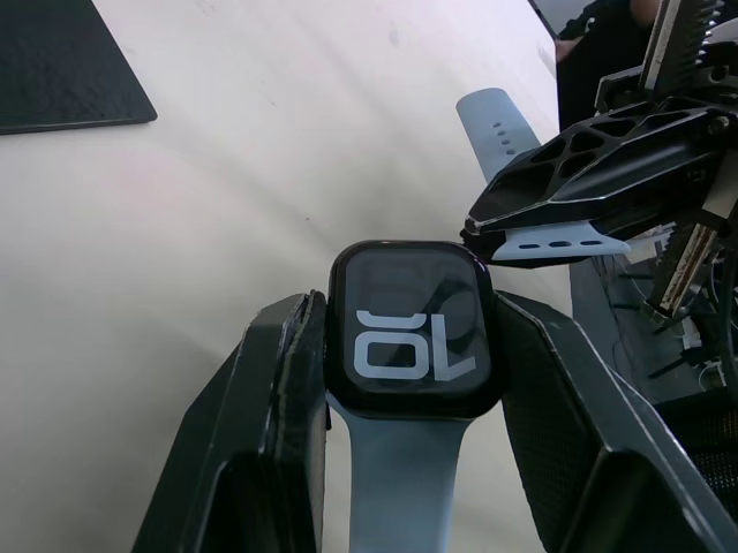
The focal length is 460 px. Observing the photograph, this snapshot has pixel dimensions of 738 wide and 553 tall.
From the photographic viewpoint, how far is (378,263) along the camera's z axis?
0.098 meters

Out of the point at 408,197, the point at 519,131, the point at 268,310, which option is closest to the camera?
the point at 268,310

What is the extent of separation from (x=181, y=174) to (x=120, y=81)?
0.032 m

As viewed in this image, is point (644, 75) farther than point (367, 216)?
No

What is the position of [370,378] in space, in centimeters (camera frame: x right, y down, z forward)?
(0.1, 1.9, 8.3)

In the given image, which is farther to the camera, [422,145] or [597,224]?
[422,145]

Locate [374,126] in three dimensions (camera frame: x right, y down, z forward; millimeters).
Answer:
(4, -69, 211)

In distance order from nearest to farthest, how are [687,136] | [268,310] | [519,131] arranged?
[268,310]
[687,136]
[519,131]

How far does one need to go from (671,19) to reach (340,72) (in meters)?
0.138

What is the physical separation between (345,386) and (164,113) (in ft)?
0.353

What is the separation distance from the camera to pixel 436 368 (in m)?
0.084

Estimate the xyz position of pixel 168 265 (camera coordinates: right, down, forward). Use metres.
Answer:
(-0.052, -0.002, 0.118)

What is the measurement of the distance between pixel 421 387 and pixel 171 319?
0.066 metres

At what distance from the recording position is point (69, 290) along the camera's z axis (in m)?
0.100

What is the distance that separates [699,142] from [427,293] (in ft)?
0.274

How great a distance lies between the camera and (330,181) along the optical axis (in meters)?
0.173

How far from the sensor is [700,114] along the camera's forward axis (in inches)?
4.41

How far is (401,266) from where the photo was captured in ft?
0.319

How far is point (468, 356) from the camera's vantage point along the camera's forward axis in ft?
0.281

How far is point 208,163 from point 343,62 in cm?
11.3

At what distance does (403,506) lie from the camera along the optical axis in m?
0.081

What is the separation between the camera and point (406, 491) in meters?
0.081

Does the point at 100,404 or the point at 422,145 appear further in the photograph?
the point at 422,145
